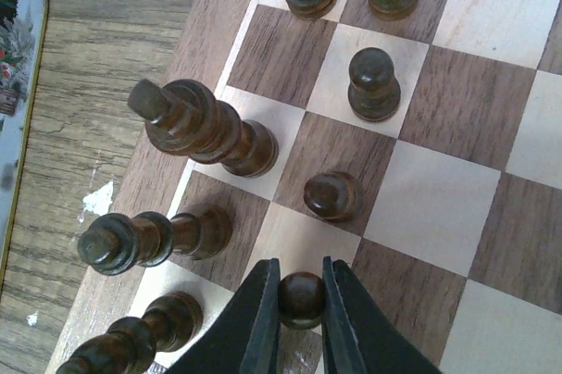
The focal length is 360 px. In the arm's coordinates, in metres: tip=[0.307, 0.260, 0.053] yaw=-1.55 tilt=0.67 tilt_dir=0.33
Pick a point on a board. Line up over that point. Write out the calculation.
Board: at (468, 243)
Going straight down, the gripper lands at: (300, 282)
Gap right in the picture: about 0.044 m
Gap up in the picture: about 0.010 m
Picture right, in the arm's axes = (cos(yaw), sin(yaw)) = (cos(-1.55), sin(-1.55)) = (0.021, -1.000)
Picture up, in the arm's axes = (-sin(yaw), cos(yaw)) = (1.000, 0.021)
Move = gap right * picture right + gap up * picture up = 0.044 * (0.021, -1.000) + 0.010 * (1.000, 0.021) = (0.011, -0.044) m
New position = tip + move = (0.307, 0.260) + (0.011, -0.044) = (0.318, 0.216) m
Length of the move = sqrt(0.011^2 + (-0.044)^2) = 0.045 m
Lined up already (within 0.02 m)? 0.045 >= 0.02, so no
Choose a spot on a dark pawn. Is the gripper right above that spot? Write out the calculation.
Dark pawn: at (373, 91)
Going straight down, the gripper lands at: (300, 282)
Gap right in the picture: about 0.021 m
Gap up in the picture: about 0.047 m
Picture right, in the arm's axes = (cos(yaw), sin(yaw)) = (cos(-1.55), sin(-1.55)) = (0.021, -1.000)
Picture up, in the arm's axes = (-sin(yaw), cos(yaw)) = (1.000, 0.021)
Move = gap right * picture right + gap up * picture up = 0.021 * (0.021, -1.000) + 0.047 * (1.000, 0.021) = (0.047, -0.020) m
New position = tip + move = (0.307, 0.260) + (0.047, -0.020) = (0.354, 0.240) m
Length of the move = sqrt(0.047^2 + (-0.020)^2) = 0.051 m
Lined up (within 0.02 m)? 0.051 >= 0.02, so no
